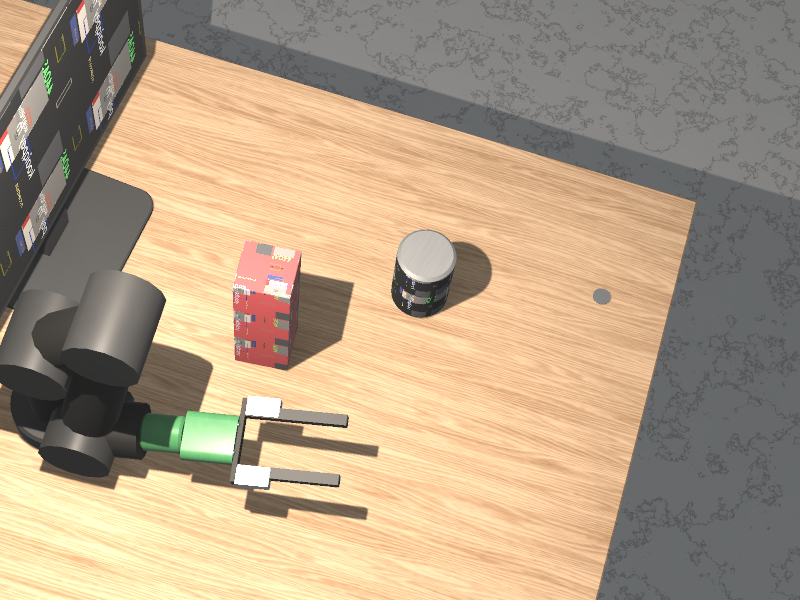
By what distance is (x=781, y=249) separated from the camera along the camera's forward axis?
126.63 inches

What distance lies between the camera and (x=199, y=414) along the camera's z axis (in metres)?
1.90

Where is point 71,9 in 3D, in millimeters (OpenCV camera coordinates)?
(-365, -323, 1791)

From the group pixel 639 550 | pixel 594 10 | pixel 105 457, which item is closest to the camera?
pixel 105 457

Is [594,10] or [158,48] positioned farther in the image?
[594,10]

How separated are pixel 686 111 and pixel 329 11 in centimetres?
77.3

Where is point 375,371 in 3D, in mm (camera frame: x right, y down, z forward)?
(-31, 91, 2045)

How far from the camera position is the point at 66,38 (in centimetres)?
180.9

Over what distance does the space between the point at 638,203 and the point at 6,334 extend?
87.2 cm

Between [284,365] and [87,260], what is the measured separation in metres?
0.29

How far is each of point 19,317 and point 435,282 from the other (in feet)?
1.67

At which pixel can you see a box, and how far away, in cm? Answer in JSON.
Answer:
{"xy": [266, 304], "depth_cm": 187.5}

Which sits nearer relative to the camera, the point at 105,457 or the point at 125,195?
the point at 105,457

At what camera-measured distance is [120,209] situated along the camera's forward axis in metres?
2.11

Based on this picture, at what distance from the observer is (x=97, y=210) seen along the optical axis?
2.10 meters

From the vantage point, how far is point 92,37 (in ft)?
6.20

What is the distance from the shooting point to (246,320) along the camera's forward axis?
1924mm

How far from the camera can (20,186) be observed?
184.0 cm
